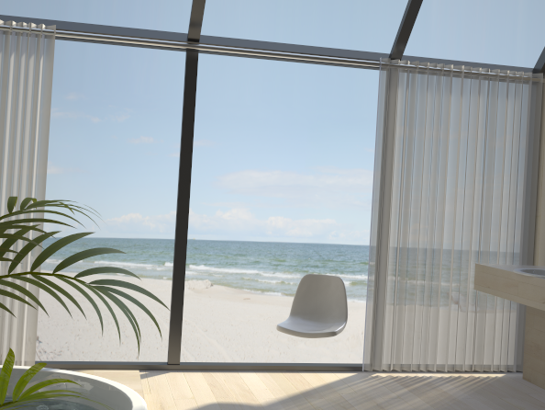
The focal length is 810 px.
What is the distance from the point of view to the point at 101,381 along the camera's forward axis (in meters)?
4.23

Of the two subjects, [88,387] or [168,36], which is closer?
[88,387]

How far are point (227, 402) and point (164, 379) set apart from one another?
0.60m

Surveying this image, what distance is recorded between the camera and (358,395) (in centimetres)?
486

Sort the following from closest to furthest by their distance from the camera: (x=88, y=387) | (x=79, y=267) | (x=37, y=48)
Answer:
1. (x=88, y=387)
2. (x=37, y=48)
3. (x=79, y=267)

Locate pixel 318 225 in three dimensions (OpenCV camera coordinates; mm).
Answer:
(897, 396, 15688)

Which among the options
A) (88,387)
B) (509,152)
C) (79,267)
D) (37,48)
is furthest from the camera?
(79,267)

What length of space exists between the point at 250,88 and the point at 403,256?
10.5 meters

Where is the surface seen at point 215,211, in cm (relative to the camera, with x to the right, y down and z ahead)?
(-109, 13, 1558)

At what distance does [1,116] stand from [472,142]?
306 centimetres

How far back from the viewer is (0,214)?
4864 millimetres

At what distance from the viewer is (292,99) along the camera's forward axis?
15.6 metres

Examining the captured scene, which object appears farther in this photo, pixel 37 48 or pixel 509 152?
pixel 509 152

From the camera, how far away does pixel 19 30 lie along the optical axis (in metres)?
4.85

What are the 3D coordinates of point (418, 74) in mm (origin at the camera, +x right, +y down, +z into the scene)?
(989, -878, 5444)

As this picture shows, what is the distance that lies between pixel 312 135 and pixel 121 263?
4.35 meters

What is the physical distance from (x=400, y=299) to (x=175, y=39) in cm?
226

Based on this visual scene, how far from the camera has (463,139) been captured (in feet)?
18.0

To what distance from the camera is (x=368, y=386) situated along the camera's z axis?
5.10 meters

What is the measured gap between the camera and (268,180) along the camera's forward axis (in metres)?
15.6

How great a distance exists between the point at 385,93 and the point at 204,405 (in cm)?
232

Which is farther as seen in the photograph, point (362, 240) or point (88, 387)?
point (362, 240)

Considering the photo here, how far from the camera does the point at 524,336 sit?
563cm
